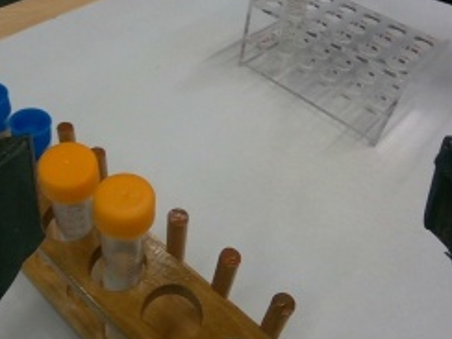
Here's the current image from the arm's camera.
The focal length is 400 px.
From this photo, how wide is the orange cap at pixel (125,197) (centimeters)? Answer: 2.0 cm.
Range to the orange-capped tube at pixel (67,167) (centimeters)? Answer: 14.4 cm.
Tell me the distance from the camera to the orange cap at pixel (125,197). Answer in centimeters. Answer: 13.4 cm.
